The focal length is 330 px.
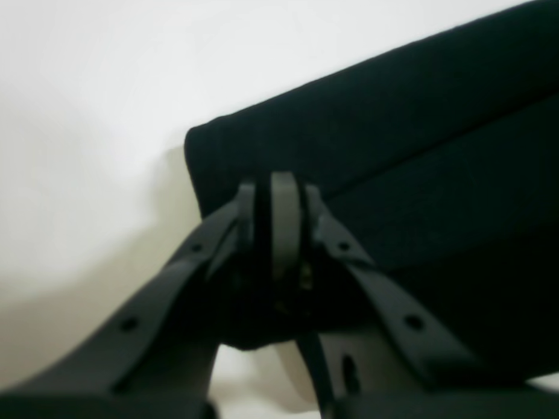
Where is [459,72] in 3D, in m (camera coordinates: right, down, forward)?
(0.078, -0.060, 0.144)

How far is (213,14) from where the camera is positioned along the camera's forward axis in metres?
0.169

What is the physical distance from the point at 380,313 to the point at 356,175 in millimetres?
88

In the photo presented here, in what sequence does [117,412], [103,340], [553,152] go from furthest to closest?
[553,152] > [103,340] > [117,412]

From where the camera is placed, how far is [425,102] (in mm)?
145

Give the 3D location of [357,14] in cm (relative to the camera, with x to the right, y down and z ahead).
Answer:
(3.5, -8.7, 14.9)

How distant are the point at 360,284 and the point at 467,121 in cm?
10.7

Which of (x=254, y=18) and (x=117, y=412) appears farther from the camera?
(x=254, y=18)

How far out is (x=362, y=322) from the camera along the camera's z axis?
7.1cm

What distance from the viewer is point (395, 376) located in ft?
0.189

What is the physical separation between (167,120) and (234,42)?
0.055 m

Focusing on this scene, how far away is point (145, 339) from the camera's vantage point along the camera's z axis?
57 millimetres

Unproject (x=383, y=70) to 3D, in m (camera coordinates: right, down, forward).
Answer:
(0.046, -0.062, 0.148)

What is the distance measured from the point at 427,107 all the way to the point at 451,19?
37mm

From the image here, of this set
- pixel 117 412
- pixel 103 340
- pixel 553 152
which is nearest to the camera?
pixel 117 412

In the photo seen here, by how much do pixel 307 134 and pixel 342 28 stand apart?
0.052 m

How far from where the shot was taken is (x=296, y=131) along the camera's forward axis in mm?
146

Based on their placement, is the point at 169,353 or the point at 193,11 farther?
the point at 193,11

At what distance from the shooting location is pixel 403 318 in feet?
0.209

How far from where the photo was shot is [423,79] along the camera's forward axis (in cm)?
14.6

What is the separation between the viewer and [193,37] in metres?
0.173

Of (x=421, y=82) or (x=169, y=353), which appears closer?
(x=169, y=353)

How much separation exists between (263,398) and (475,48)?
0.639 feet
